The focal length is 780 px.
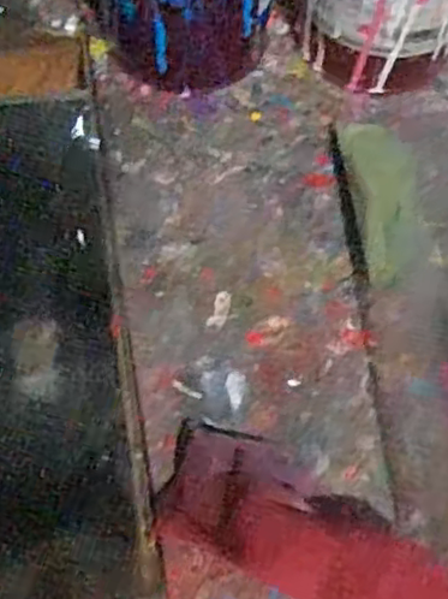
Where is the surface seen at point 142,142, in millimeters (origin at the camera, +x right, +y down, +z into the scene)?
(-51, -97, 478)

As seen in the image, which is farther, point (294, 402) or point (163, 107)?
point (163, 107)

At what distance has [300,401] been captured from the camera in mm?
416

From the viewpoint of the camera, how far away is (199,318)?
43.3cm

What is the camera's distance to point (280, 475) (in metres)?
0.399

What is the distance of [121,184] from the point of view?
467 mm

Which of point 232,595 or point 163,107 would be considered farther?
point 163,107

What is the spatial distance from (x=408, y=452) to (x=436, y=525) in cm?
3.7

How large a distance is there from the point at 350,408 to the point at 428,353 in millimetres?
54

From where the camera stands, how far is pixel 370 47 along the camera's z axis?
465 mm

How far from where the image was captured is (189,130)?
0.482 meters

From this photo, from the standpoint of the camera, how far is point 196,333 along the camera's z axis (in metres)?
0.428

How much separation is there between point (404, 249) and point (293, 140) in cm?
10.1

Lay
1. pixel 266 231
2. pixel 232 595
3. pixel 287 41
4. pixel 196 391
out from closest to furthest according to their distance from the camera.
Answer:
pixel 232 595 < pixel 196 391 < pixel 266 231 < pixel 287 41

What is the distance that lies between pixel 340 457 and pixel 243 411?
0.055m

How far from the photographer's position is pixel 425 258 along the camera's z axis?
17.75 inches

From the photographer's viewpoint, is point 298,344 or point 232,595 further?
point 298,344

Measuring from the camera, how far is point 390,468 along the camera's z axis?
402mm

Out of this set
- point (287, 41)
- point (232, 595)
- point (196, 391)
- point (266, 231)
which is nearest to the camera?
point (232, 595)

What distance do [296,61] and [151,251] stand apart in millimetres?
170

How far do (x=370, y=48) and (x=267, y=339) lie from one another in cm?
19.0

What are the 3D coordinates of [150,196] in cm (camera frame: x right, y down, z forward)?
(-4.4, -6.2, 46.3)

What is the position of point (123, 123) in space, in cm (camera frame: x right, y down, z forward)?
(-6.3, -11.1, 48.3)
